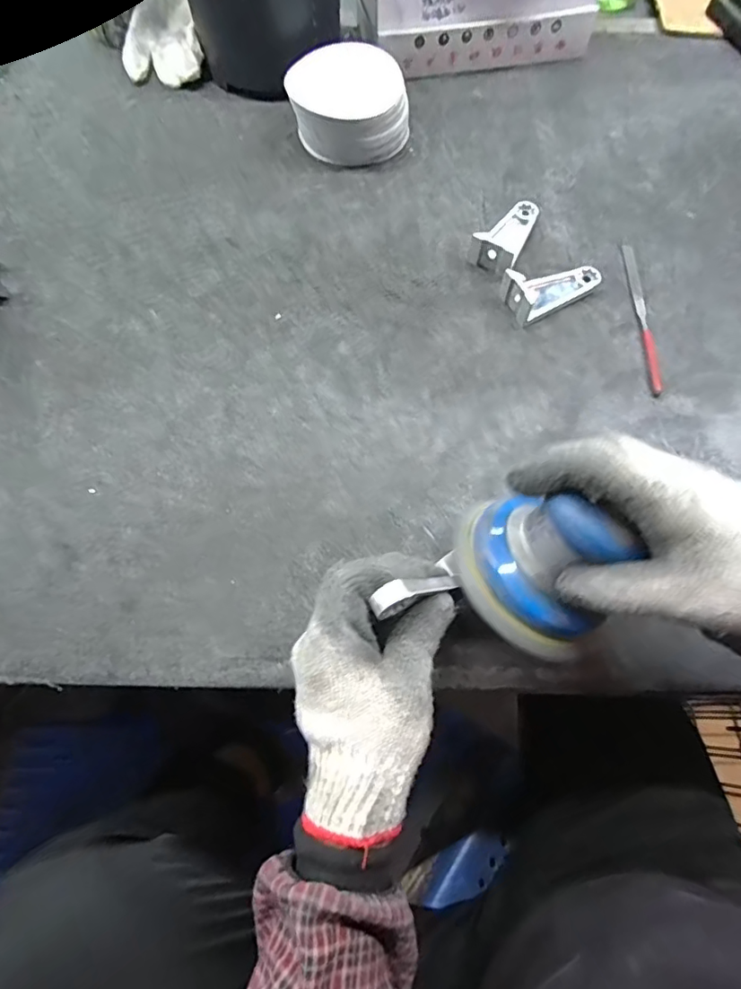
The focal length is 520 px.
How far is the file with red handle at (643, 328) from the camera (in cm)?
48.2
